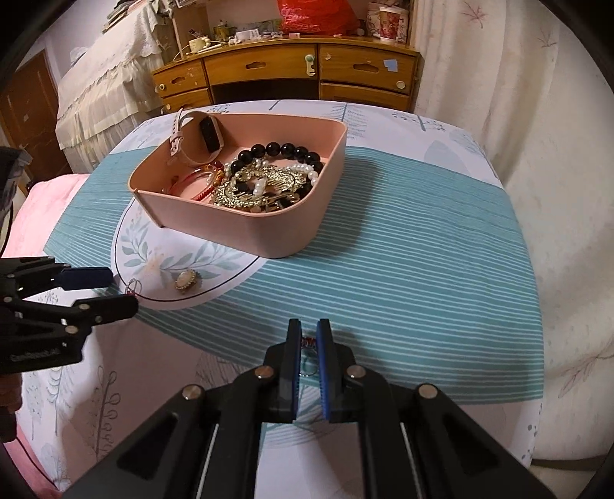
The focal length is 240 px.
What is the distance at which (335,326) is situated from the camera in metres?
0.138

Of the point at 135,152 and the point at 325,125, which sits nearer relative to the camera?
the point at 325,125

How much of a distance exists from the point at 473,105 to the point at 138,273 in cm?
59.1

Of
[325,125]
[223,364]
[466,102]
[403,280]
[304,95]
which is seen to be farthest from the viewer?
[304,95]

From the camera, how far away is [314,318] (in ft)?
0.464

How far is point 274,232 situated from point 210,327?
7.5 centimetres

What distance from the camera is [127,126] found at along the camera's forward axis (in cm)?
84.9

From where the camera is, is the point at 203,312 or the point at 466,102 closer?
the point at 203,312

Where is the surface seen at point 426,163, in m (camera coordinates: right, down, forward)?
(0.130, -0.110, 0.217)

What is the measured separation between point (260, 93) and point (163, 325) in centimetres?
103.0

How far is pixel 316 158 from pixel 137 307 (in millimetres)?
195

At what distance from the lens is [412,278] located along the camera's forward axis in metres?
0.151

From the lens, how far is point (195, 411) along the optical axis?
2.05 inches

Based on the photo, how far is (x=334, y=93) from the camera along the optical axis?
70.0cm

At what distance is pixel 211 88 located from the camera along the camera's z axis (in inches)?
29.97

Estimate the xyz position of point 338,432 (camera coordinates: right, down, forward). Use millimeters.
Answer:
(17, 94, 106)

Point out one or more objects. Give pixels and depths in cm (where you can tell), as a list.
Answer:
- pink tray [238, 227]: 13.9 cm
- red stone [308, 342]
- pearl brooch [187, 281]: 15.4 cm
- pink stone [132, 286]: 15.7 cm
- teal-striped tablecloth [403, 269]: 15.5 cm
- curtain [537, 134]

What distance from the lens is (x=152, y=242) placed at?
7.07 inches
